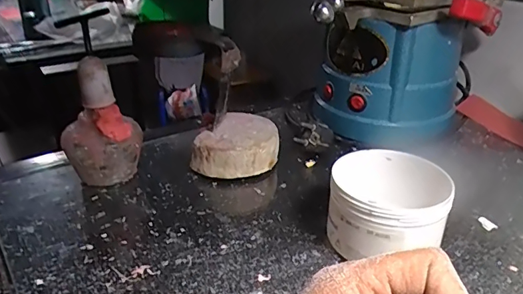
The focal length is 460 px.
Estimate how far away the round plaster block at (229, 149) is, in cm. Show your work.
Edges: (193, 145), (279, 145)
True size ≈ 9.2 cm
Size in pixels = 279 − 193 = 86 px
Depth = focal length × true size / size in pixels = 460 × 9.2 / 86 = 49.2 cm
